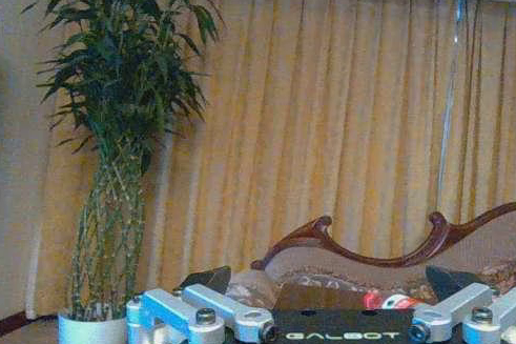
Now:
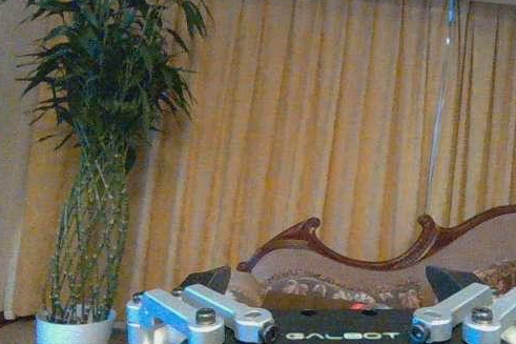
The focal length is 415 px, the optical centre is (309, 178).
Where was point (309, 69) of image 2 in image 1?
[319, 71]
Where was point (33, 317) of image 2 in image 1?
[54, 315]
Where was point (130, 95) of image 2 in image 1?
[145, 98]
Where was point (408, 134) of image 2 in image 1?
[417, 132]
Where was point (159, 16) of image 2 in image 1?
[172, 21]
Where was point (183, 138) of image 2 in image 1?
[196, 140]
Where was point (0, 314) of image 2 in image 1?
[22, 313]
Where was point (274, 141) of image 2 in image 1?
[285, 142]
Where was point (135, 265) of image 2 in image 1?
[150, 265]
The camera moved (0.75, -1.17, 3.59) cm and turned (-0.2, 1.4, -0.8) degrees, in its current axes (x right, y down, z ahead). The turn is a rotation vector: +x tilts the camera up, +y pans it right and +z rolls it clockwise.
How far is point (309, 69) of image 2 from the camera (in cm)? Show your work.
In image 1: (319, 71)
Lens distortion: small
Without the rotation = (319, 71) rotated by (0.2, -1.4, 0.8) degrees = (310, 70)
Parallax in x = 310 - 309 = 1 px, too small to triangulate
Depth ≈ 256.7 cm
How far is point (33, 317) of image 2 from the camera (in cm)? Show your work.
In image 1: (54, 315)
Lens distortion: small
Without the rotation = (54, 315) rotated by (0.2, -1.4, 0.8) degrees = (38, 312)
Parallax in x = 38 - 33 = 5 px, too small to triangulate
Depth ≈ 245.1 cm
